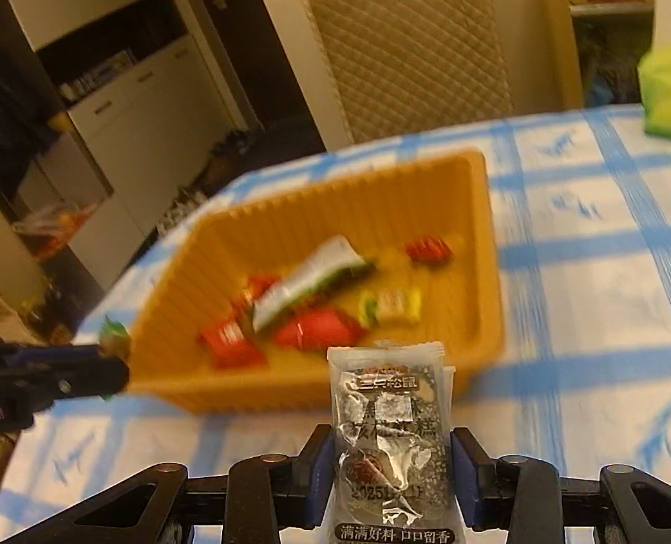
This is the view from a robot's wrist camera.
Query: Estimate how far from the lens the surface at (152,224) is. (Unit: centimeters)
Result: The camera is 246.7cm from the surface at (152,224).
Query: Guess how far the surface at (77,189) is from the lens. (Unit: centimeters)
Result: The camera is 218.3cm from the surface at (77,189).
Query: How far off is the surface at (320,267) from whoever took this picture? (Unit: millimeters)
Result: It's about 394mm away.
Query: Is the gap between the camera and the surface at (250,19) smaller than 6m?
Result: Yes.
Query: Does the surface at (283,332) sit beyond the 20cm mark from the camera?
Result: Yes.
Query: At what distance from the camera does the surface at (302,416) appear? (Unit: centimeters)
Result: Roughly 31.2cm from the viewpoint.
